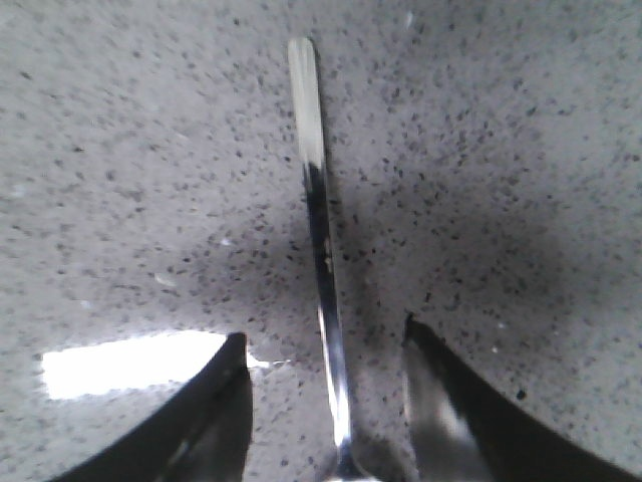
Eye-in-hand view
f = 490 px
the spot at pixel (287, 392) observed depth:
168 mm
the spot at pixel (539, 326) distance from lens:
167 mm
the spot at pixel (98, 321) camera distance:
168 mm
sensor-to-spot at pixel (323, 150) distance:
164 mm
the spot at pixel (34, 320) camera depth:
168 mm
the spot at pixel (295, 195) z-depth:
166 mm
